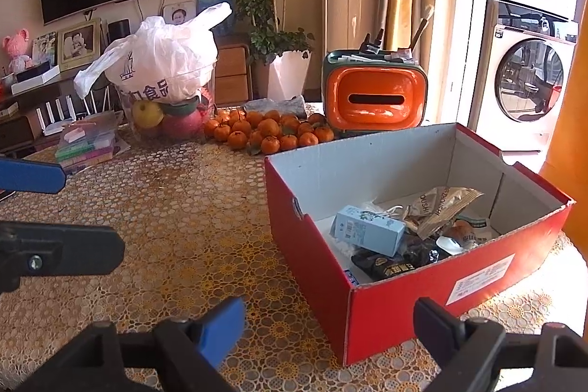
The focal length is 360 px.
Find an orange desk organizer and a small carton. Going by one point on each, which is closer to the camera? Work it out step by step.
Orange desk organizer: pixel (374, 95), depth ≈ 60.6 cm
Small carton: pixel (371, 231), depth ≈ 36.6 cm
Comparison: 36.6 < 60.6
Answer: small carton
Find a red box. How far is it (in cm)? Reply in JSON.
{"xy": [310, 183], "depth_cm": 42.1}
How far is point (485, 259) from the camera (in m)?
0.281
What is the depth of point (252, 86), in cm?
169.9
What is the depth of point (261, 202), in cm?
49.4
